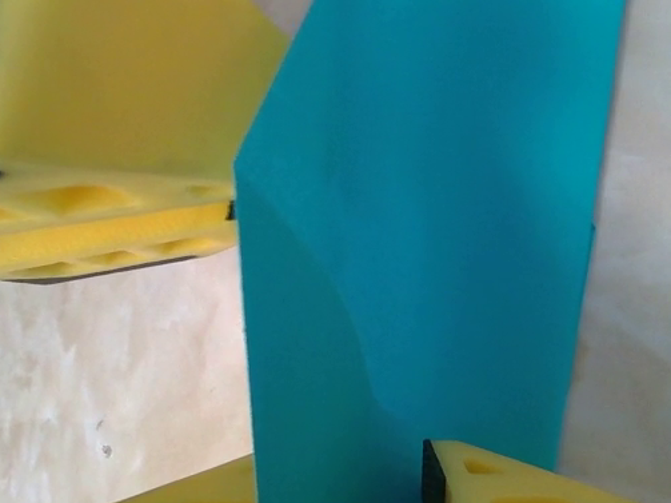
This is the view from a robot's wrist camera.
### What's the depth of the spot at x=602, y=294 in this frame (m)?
Somewhere near 0.09 m.

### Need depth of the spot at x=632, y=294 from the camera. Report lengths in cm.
Its depth is about 8 cm.

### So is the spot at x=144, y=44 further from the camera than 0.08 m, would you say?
nope

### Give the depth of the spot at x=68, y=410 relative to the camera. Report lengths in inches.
The camera is 7 in from the spot at x=68, y=410.

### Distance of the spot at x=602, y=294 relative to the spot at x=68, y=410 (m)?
Looks like 0.18 m.

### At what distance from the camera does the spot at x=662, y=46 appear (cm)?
The spot at x=662, y=46 sits about 9 cm away.

